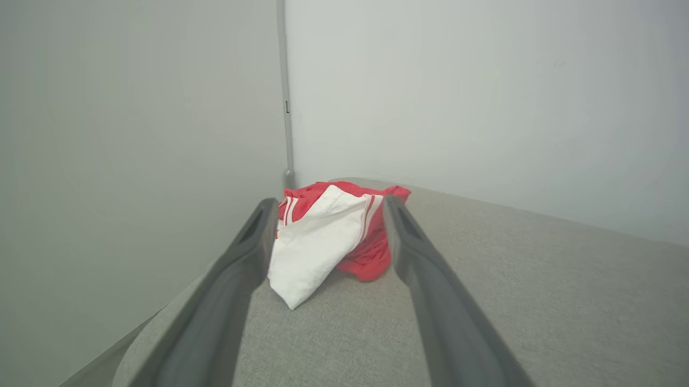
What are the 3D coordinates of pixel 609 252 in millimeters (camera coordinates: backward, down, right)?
(-350, 93, 372)

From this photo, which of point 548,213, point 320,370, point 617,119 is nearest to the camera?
point 320,370

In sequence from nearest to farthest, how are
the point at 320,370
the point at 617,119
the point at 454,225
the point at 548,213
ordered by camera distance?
the point at 320,370 → the point at 454,225 → the point at 617,119 → the point at 548,213

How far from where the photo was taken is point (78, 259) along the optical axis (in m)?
0.399

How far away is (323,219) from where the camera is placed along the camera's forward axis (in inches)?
11.51

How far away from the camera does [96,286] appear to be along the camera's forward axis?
0.427 meters

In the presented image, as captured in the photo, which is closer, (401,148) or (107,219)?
(107,219)

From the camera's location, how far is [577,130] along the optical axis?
1.767ft

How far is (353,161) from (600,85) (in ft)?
1.913

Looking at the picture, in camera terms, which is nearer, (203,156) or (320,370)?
(320,370)

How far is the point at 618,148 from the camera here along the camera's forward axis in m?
0.516

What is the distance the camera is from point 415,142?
27.60 inches

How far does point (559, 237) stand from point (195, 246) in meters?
0.700

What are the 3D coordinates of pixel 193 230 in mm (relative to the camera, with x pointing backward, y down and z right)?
(-593, 101, -338)

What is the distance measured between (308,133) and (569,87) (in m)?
0.659

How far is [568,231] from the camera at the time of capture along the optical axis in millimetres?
398

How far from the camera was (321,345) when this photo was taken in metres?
0.245

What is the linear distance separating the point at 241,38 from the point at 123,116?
0.330 meters

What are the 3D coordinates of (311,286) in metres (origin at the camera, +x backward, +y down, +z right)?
(-0.280, 0.108, -0.033)

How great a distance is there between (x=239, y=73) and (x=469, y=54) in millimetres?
536

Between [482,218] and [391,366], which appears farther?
[482,218]

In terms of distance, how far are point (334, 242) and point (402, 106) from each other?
50.2 centimetres

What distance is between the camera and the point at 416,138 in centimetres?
69.6
